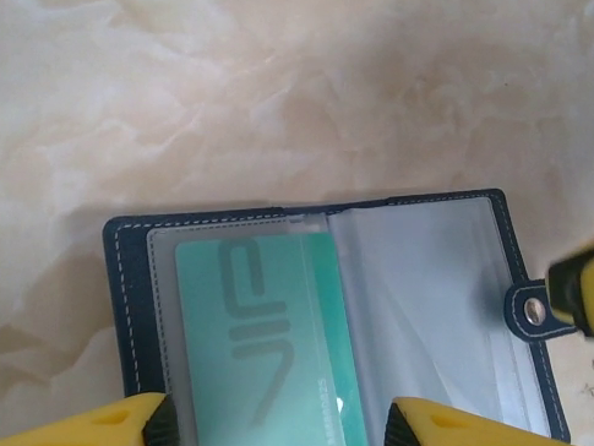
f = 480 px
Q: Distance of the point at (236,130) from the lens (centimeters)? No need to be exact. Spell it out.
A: Seventeen centimetres
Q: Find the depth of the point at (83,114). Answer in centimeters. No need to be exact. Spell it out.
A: Fifteen centimetres
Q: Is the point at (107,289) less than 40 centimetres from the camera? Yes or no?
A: Yes
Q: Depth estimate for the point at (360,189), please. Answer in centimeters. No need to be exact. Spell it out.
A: Eighteen centimetres
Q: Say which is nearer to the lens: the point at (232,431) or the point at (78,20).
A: The point at (232,431)
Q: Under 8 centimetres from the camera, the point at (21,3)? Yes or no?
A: No
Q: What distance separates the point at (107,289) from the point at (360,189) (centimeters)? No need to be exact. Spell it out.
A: Ten centimetres
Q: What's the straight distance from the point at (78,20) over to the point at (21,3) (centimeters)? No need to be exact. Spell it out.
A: Two centimetres
